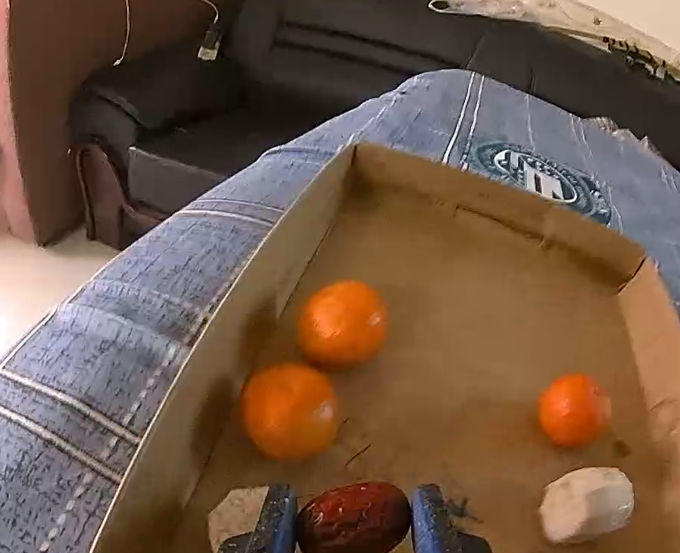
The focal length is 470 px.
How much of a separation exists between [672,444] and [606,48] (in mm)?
1433

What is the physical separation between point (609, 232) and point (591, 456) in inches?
5.99

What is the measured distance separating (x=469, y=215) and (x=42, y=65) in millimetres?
1266

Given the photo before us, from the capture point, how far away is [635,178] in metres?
0.498

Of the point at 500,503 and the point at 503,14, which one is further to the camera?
the point at 503,14

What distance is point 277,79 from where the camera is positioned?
1384mm

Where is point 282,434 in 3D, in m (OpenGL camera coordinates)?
(-0.018, -0.047, -0.135)

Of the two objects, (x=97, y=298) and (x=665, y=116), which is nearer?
(x=97, y=298)

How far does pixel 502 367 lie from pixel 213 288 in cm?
13.3

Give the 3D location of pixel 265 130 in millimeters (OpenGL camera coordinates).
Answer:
(-203, 409, -1240)

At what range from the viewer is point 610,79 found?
43.33 inches

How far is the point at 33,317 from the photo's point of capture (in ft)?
3.646

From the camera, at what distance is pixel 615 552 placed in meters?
0.133

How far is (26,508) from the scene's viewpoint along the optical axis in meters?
0.110

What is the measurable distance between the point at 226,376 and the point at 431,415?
78mm

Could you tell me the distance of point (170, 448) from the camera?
4.68 inches

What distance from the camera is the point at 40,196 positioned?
1.220 metres

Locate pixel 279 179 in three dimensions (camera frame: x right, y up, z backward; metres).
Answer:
(-0.037, 0.061, -0.285)

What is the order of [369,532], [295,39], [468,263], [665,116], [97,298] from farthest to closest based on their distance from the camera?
[295,39]
[665,116]
[468,263]
[97,298]
[369,532]

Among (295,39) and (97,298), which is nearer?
(97,298)

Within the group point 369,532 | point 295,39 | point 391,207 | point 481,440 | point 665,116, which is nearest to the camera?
point 369,532

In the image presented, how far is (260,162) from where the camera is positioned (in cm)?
31.2

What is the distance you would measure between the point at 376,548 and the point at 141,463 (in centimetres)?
6.4
